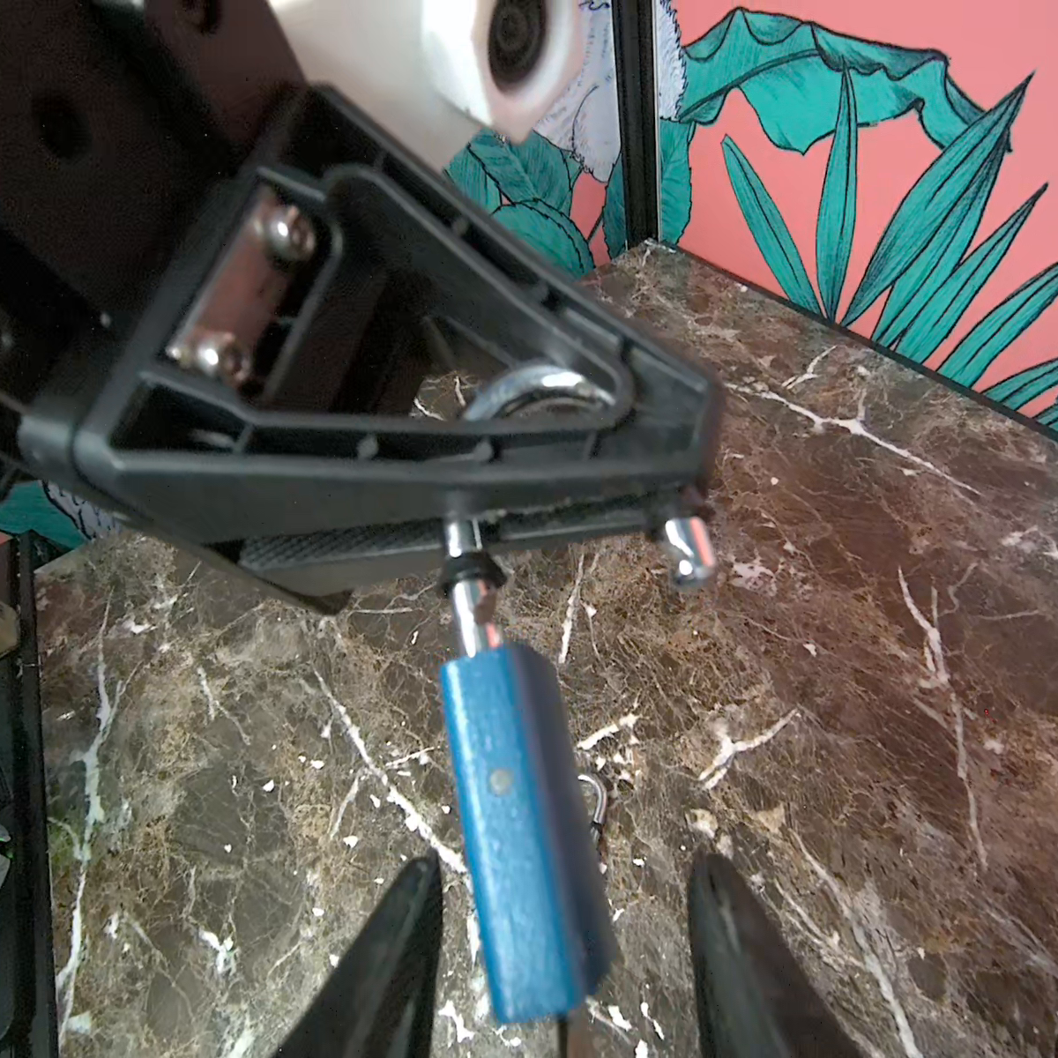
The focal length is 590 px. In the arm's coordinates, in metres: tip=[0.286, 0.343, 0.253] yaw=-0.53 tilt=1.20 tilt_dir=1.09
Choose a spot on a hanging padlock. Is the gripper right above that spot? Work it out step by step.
Hanging padlock: pixel (525, 834)
Where the gripper would land: (552, 887)
Gap right in the image ≈ 0.000 m
Gap up in the image ≈ -0.002 m
Image right, in the arm's axes = (cos(yaw), sin(yaw)) = (cos(-0.53), sin(-0.53)) = (0.863, -0.506)
Image up, in the arm's axes = (-sin(yaw), cos(yaw)) = (0.506, 0.863)
Move = gap right × image right + gap up × image up = 0.000 × (0.863, -0.506) + (-0.002) × (0.506, 0.863) = (-0.001, -0.002) m
Target = tip + move = (0.286, 0.343) + (-0.001, -0.002) = (0.285, 0.341) m
Length of the move = √((-0.001)² + (-0.002)²) = 0.002 m
Lined up (within 0.02 m)? 0.002 < 0.02, so yes
